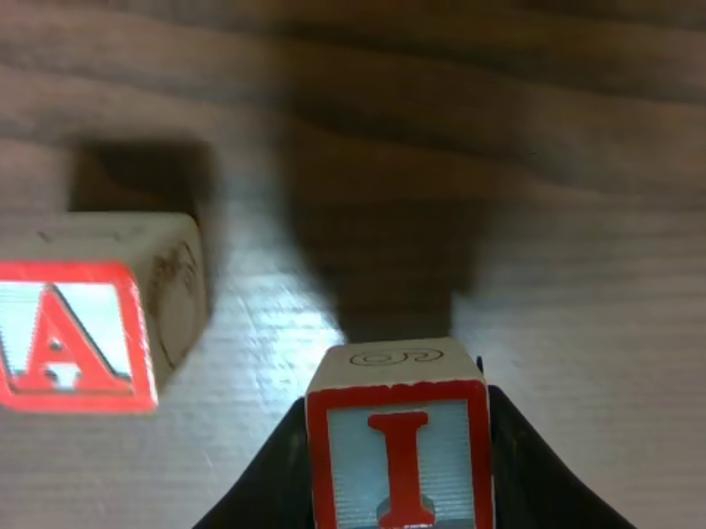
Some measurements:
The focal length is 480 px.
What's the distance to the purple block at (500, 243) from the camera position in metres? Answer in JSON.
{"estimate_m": null}

I want to know how far the block at (61, 331) is from the camera. Measure in metres. Answer in JSON.
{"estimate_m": 0.087}

Say the depth of the point at (62, 87). Measure in metres. Answer in JSON.
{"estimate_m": 0.101}

